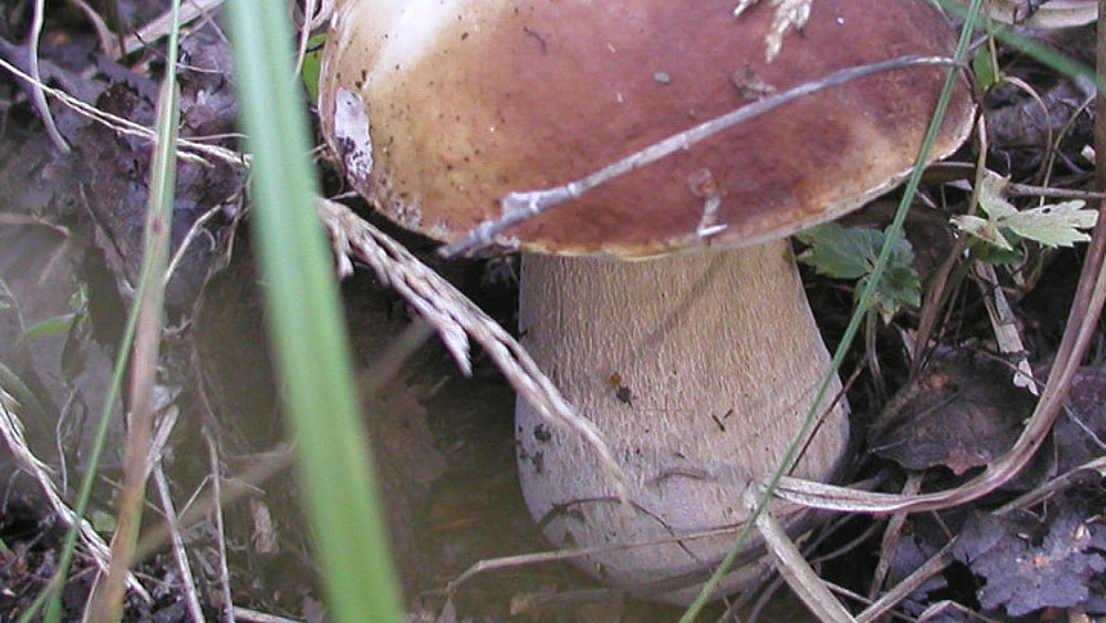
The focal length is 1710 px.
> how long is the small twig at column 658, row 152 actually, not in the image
Approx. 7.2 centimeters
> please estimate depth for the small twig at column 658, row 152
Approx. 22.8 centimeters
